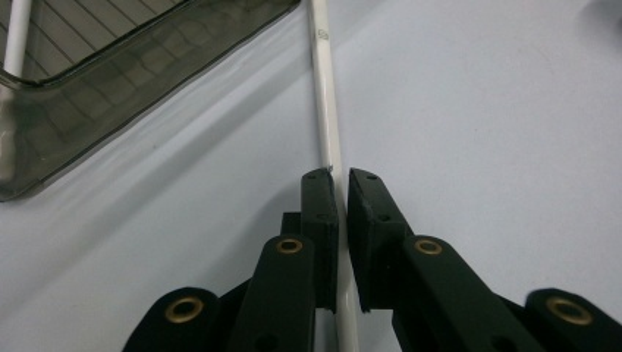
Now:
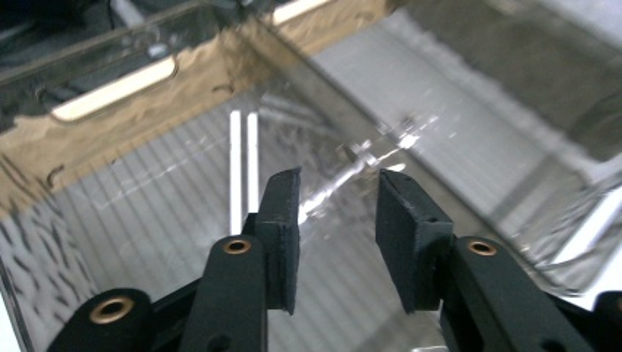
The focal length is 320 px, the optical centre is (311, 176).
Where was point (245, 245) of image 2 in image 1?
on the gripper
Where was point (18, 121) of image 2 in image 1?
out of view
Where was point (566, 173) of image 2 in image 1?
out of view
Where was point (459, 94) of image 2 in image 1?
out of view
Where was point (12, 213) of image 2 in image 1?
out of view
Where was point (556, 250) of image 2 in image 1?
out of view
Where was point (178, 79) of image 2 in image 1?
out of view
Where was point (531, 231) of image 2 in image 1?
out of view
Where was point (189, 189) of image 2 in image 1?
out of view
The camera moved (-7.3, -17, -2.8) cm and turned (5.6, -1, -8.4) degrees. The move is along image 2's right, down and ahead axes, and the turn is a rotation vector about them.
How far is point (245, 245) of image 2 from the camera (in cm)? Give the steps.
In image 1: it moves with the camera, so can't triangulate
Depth: about 7.1 cm
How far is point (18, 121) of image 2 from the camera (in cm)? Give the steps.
In image 1: out of view, so can't triangulate
Depth: about 18.8 cm
